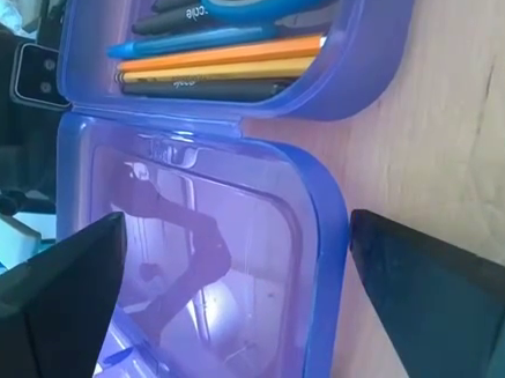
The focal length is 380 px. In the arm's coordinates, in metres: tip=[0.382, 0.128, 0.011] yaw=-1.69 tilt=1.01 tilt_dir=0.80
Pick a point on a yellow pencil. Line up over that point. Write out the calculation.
Yellow pencil: at (289, 67)
Going straight down, the gripper lands at: (306, 234)
Offset right in the picture ≈ 0.009 m (measured in the arm's xy plane; from this camera angle, the point appears left of the landing spot)
Offset up in the picture ≈ 0.053 m
Picture right, in the arm's axes = (cos(yaw), sin(yaw)) = (cos(-1.69), sin(-1.69)) = (-0.119, -0.993)
Picture up, in the arm's axes = (-sin(yaw), cos(yaw)) = (0.993, -0.119)
Move = offset right × picture right + offset up × picture up = 0.009 × (-0.119, -0.993) + 0.053 × (0.993, -0.119) = (0.052, -0.015) m
Target = tip + move = (0.382, 0.128) + (0.052, -0.015) = (0.434, 0.113) m
Length of the move = √(0.052² + (-0.015)²) = 0.054 m
Lined up before moving (within 0.02 m)? 0.054 ≥ 0.02, so no
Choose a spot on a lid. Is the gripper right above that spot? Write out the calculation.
Lid: at (229, 200)
Going straight down, the gripper lands at: (306, 234)
Offset right in the picture ≈ -0.035 m
Offset up in the picture ≈ 0.015 m
Picture right, in the arm's axes = (cos(yaw), sin(yaw)) = (cos(-1.69), sin(-1.69)) = (-0.119, -0.993)
Picture up, in the arm's axes = (-sin(yaw), cos(yaw)) = (0.993, -0.119)
Move = offset right × picture right + offset up × picture up = -0.035 × (-0.119, -0.993) + 0.015 × (0.993, -0.119) = (0.019, 0.033) m
Target = tip + move = (0.382, 0.128) + (0.019, 0.033) = (0.401, 0.161) m
Length of the move = √(0.019² + 0.033²) = 0.038 m
Lined up (within 0.02 m)? 0.038 ≥ 0.02, so no
